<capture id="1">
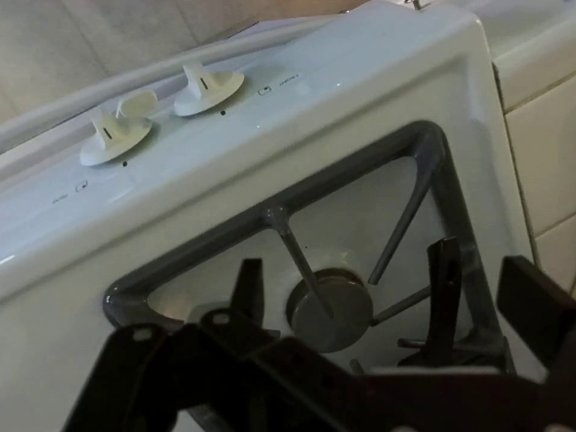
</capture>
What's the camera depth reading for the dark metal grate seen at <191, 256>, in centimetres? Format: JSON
{"value_cm": 29.3}

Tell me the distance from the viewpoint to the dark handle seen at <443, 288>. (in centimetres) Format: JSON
{"value_cm": 29.3}

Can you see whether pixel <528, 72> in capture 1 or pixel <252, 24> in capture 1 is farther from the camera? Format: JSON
{"value": "pixel <252, 24> in capture 1"}

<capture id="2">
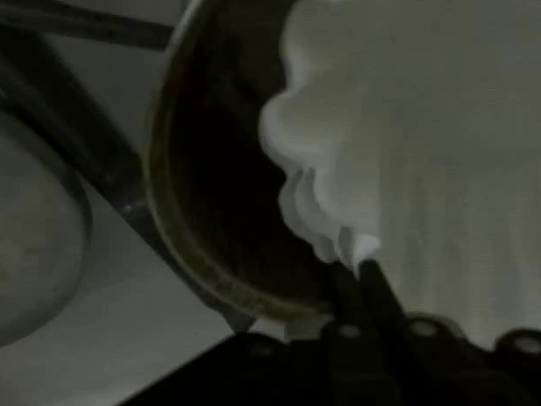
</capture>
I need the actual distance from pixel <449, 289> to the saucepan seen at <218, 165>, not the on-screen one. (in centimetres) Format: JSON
{"value_cm": 7.7}

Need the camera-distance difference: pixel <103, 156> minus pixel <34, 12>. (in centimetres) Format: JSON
{"value_cm": 6.9}

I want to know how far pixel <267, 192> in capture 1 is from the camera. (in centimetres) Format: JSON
{"value_cm": 29.0}

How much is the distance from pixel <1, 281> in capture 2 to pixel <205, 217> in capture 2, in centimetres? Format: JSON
{"value_cm": 12.3}

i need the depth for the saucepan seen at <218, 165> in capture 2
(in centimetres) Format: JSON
{"value_cm": 19.3}

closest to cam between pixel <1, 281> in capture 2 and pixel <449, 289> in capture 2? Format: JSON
{"value": "pixel <449, 289> in capture 2"}

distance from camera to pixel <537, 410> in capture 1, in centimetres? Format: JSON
{"value_cm": 7.3}

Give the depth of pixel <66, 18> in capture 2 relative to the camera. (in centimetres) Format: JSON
{"value_cm": 17.5}

